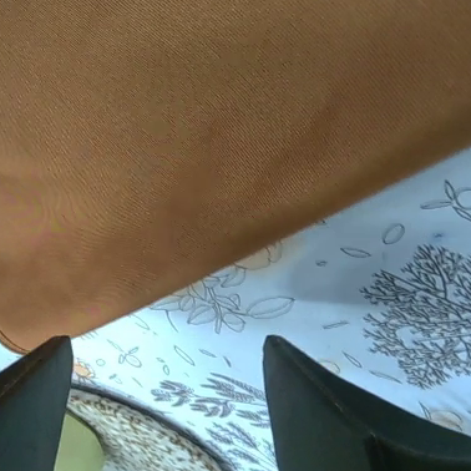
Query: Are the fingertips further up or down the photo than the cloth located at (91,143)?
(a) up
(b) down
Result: b
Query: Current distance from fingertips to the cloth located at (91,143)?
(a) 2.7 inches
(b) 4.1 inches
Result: a
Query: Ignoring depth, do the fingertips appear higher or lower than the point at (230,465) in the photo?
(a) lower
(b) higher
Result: b
